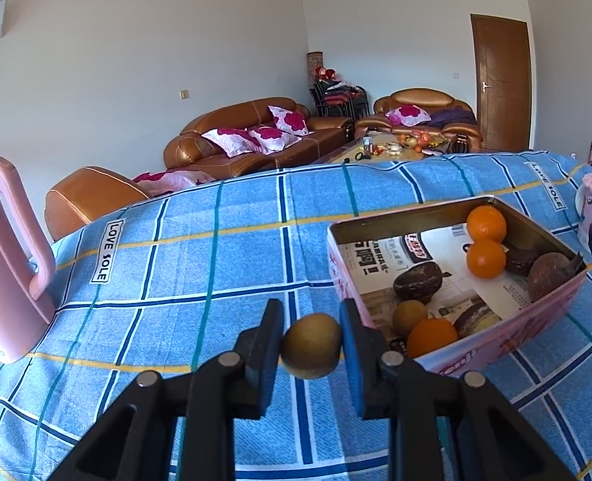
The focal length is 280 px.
Work out which of the spot at <103, 104> and the spot at <448, 244> is closer to the camera.
Answer:
the spot at <448, 244>
farther from camera: the spot at <360, 457> or the spot at <203, 109>?
Answer:
the spot at <203, 109>
What distance is the spot at <108, 252> from the camera at? Round it. Spell it out.
Answer:
thirty centimetres
Please estimate how far the spot at <257, 12> lies from the spot at <360, 457>. Round it. Spell it out.
Answer:
four hundred two centimetres
What's the camera depth reading for the spot at <223, 92>? Round it. Spell it out.
Answer:
two hundred sixty-two centimetres
